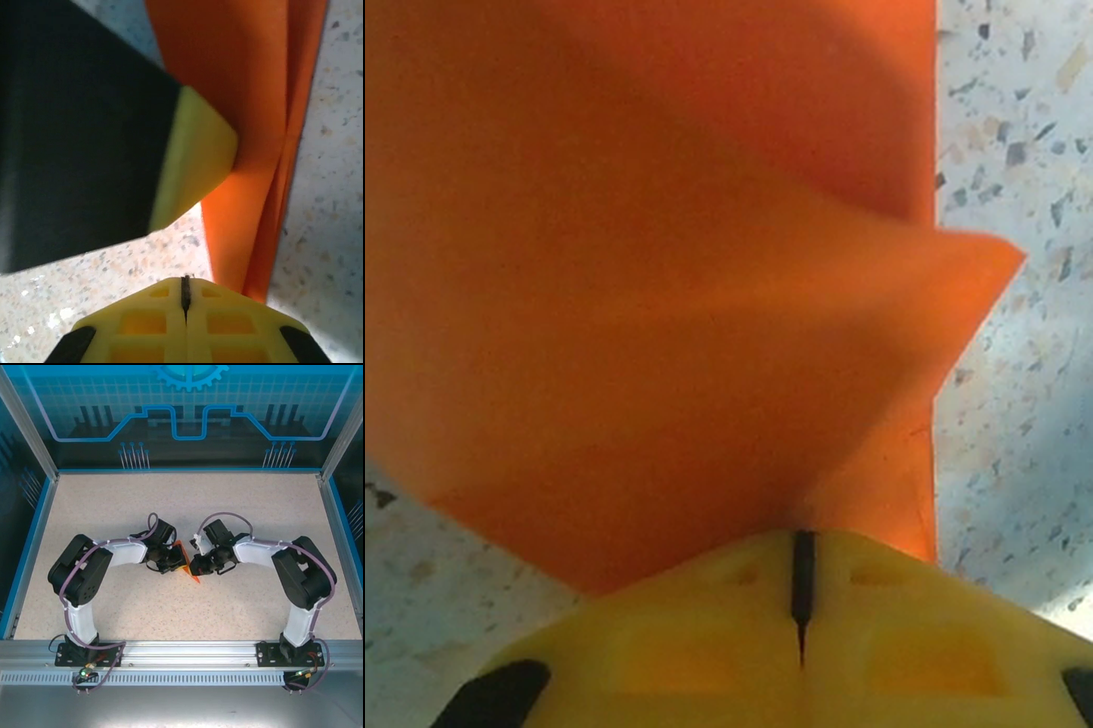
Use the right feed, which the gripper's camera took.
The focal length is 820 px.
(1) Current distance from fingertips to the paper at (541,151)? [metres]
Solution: ~0.058 metres
